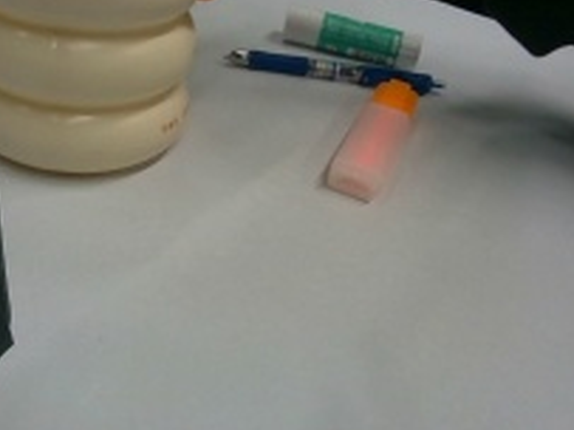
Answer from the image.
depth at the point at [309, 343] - 8.5 in.
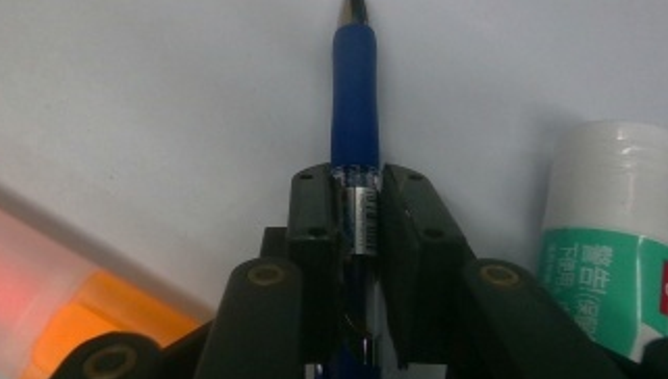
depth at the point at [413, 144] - 4.7 in.
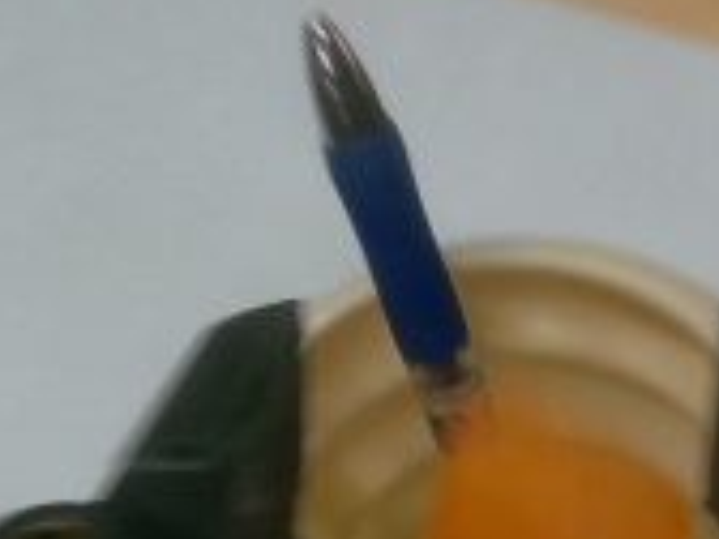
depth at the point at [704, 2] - 14.0 in.
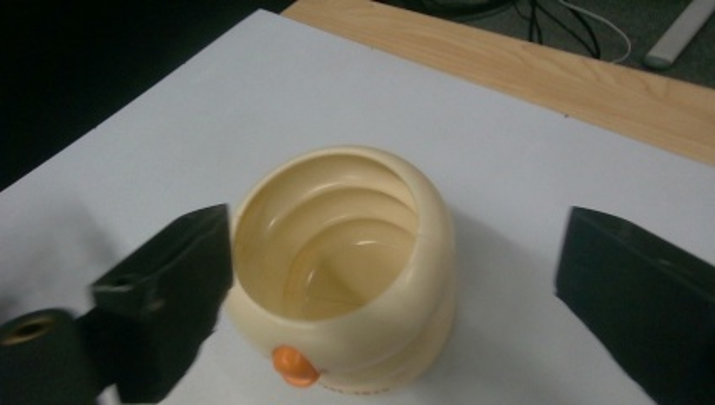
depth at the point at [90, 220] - 12.8 in.
